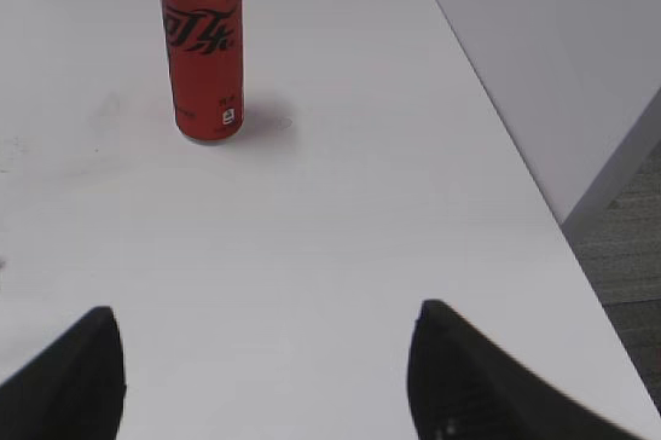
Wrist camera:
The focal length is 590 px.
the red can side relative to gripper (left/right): Left.
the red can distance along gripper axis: 32.4 centimetres.
